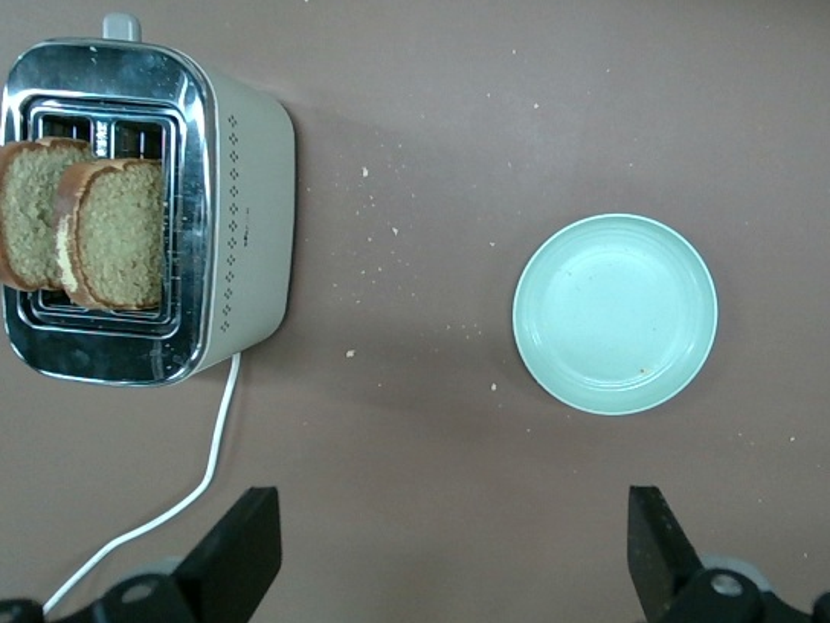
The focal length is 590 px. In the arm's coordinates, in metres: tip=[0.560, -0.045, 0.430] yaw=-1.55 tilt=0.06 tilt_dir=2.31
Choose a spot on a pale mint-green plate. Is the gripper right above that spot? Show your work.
Pale mint-green plate: at (615, 313)
Spot straight below the gripper: (502, 282)
Offset right in the picture ≈ 0.112 m
Offset up in the picture ≈ -0.031 m
Picture right, in the arm's axes = (cos(yaw), sin(yaw)) = (cos(-1.55), sin(-1.55)) = (0.021, -1.000)
Picture up, in the arm's axes = (-sin(yaw), cos(yaw)) = (1.000, 0.021)
Move = offset right × picture right + offset up × picture up = 0.112 × (0.021, -1.000) + (-0.031) × (1.000, 0.021) = (-0.029, -0.113) m
Goal = tip + move = (0.560, -0.045) + (-0.029, -0.113) = (0.531, -0.158) m
Length of the move = √((-0.029)² + (-0.113)²) = 0.117 m
Lined up (within 0.02 m)? 0.117 ≥ 0.02, so no
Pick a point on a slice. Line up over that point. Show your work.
Slice: at (110, 199)
Spot straight below the gripper: (502, 282)
Offset right in the picture ≈ -0.255 m
Offset up in the picture ≈ 0.088 m
Picture right, in the arm's axes = (cos(yaw), sin(yaw)) = (cos(-1.55), sin(-1.55)) = (0.021, -1.000)
Picture up, in the arm's axes = (-sin(yaw), cos(yaw)) = (1.000, 0.021)
Move = offset right × picture right + offset up × picture up = -0.255 × (0.021, -1.000) + 0.088 × (1.000, 0.021) = (0.083, 0.257) m
Goal = tip + move = (0.560, -0.045) + (0.083, 0.257) = (0.643, 0.212) m
Length of the move = √(0.083² + 0.257²) = 0.270 m
Already lined up (within 0.02 m)? 0.270 ≥ 0.02, so no
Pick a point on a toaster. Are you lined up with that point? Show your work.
Toaster: at (130, 96)
Spot straight below the gripper: (502, 282)
Offset right in the picture ≈ -0.252 m
Offset up in the picture ≈ 0.159 m
Picture right, in the arm's axes = (cos(yaw), sin(yaw)) = (cos(-1.55), sin(-1.55)) = (0.021, -1.000)
Picture up, in the arm's axes = (-sin(yaw), cos(yaw)) = (1.000, 0.021)
Move = offset right × picture right + offset up × picture up = -0.252 × (0.021, -1.000) + 0.159 × (1.000, 0.021) = (0.154, 0.255) m
Goal = tip + move = (0.560, -0.045) + (0.154, 0.255) = (0.714, 0.210) m
Length of the move = √(0.154² + 0.255²) = 0.298 m
Lined up (within 0.02 m)? 0.298 ≥ 0.02, so no
